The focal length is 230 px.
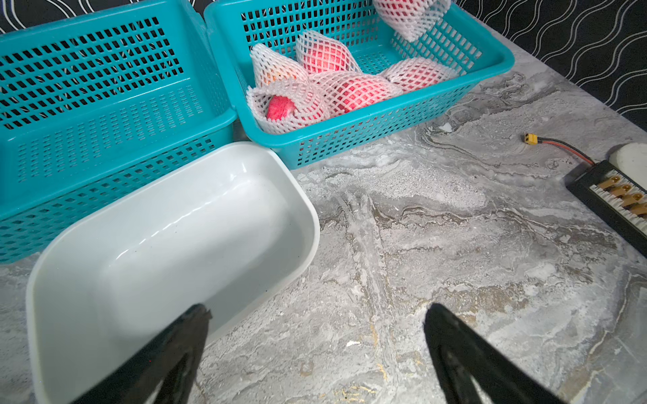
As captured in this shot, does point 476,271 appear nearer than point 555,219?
Yes

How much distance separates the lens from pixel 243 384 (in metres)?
0.22

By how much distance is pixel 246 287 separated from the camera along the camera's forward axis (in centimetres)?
25.5

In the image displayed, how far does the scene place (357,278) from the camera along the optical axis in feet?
0.87

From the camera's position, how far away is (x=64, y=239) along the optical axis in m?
0.22

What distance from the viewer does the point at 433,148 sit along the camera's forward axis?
0.35 metres

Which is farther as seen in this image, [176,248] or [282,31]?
[282,31]

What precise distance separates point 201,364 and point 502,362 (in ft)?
0.85

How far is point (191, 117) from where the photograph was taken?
36.1 cm

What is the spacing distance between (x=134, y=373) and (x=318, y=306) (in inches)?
8.20

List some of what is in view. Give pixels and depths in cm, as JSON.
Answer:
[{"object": "white tub", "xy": [308, 223], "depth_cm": 23.3}, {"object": "counter", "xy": [455, 245], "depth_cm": 28.5}]

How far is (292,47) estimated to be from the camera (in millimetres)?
390

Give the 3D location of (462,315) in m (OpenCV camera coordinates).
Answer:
(0.159, 0.129, 0.250)

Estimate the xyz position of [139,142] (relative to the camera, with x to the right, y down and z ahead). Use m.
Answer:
(-0.268, -0.067, 0.337)

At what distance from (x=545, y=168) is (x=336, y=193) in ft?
1.05

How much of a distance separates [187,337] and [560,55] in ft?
2.43

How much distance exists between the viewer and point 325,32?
0.40 metres

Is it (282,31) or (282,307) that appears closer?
(282,307)
